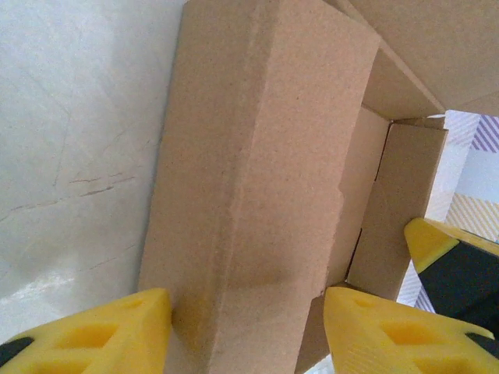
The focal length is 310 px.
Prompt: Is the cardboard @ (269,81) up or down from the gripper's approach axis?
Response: Shift up.

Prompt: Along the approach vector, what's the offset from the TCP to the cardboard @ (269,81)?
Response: Close to 1.0 cm.

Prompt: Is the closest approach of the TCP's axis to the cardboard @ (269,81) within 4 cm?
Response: No

